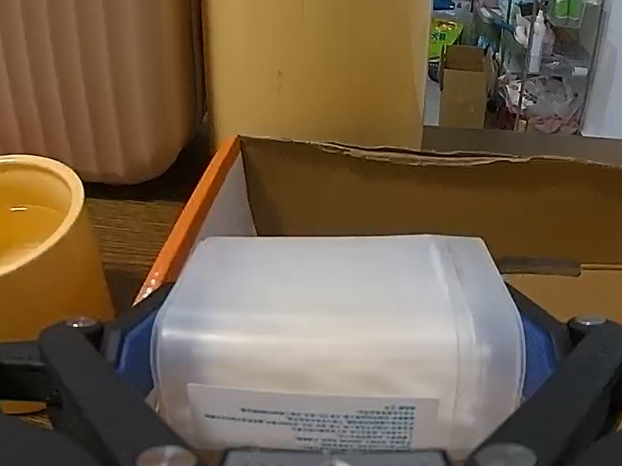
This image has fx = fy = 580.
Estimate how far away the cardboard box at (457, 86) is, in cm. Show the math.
Real span ≈ 18.0 cm
Edges: (440, 86), (491, 87)
Span in the image = √((491 - 440)² + (87 - 86)²) = 51 px
Distance = focal length × real span / span in the image = 580 × 18.0 / 51 = 204.7 cm
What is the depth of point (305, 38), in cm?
30.1
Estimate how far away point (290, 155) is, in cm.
28.5
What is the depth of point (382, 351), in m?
0.10
